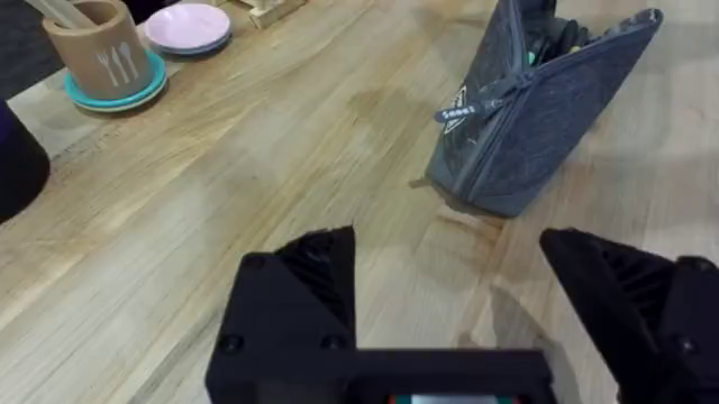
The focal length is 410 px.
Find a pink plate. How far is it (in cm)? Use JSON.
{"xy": [189, 27], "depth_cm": 40.4}
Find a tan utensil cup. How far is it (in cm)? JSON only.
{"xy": [103, 51], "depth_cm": 30.3}
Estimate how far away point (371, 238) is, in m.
0.284
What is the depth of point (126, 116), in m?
0.342
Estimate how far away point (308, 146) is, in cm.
33.2
